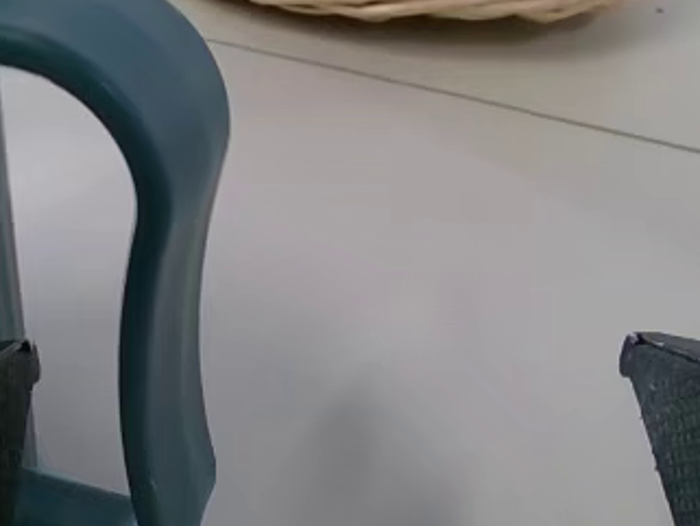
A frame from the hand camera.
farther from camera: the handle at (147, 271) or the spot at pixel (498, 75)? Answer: The spot at pixel (498, 75).
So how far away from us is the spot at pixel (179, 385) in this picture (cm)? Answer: Around 9 cm.
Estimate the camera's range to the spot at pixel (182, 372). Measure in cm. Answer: Around 9 cm.
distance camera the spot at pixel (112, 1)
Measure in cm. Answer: Around 7 cm.
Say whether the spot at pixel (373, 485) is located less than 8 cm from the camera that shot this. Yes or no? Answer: No.
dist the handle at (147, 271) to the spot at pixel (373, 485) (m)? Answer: Around 0.07 m.
